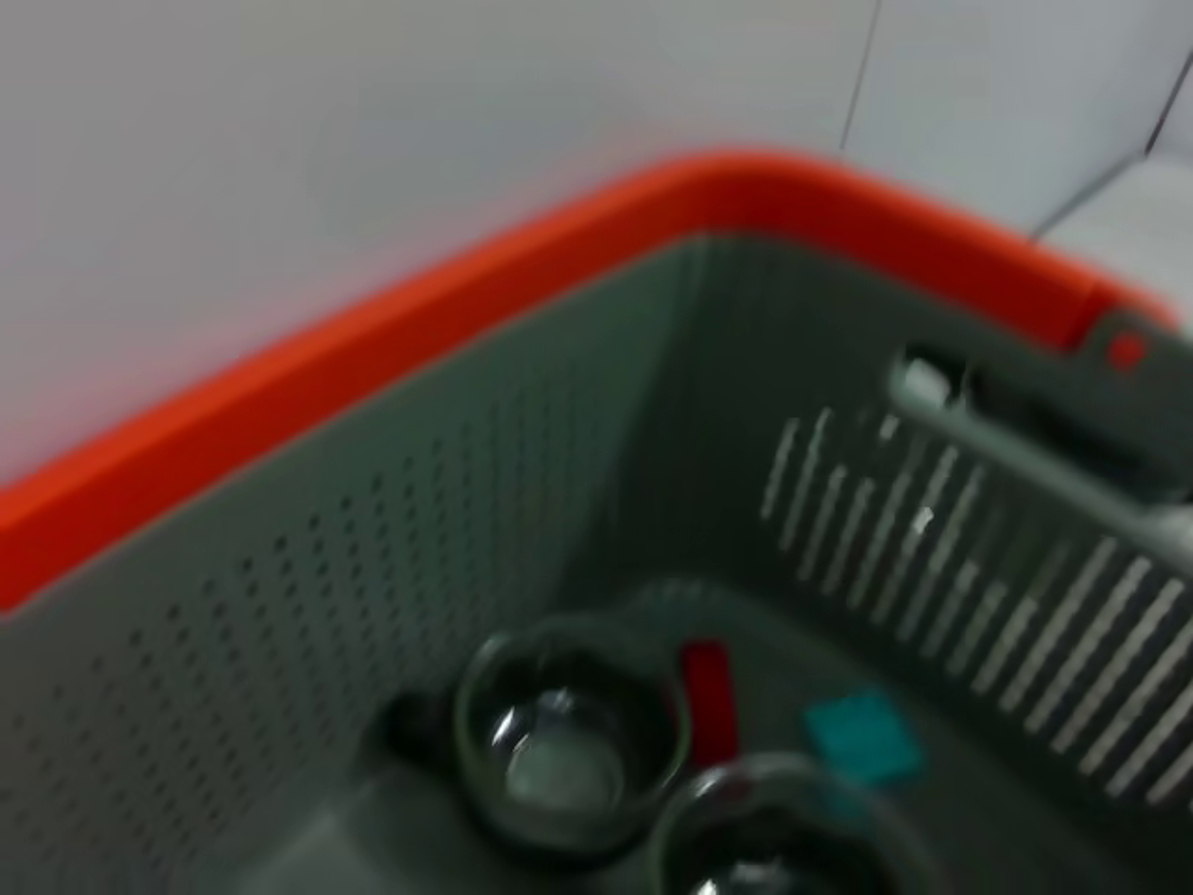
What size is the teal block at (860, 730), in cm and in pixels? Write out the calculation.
Real size ≈ 3.3 cm
Edge pixels: (849, 695), (878, 784)
Size in the image = √((878 - 849)² + (784 - 695)²) = 94 px
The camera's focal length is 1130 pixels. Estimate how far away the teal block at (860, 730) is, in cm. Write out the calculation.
Depth = focal length × real size / size in the image = 1130 × 3.3 / 94 = 39.7 cm
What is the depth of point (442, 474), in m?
0.316
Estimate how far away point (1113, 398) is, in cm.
29.8
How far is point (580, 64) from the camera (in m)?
0.283
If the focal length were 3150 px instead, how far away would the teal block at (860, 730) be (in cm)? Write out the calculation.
Depth = focal length × real size / size in the image = 3150 × 3.3 / 94 = 110.6 cm
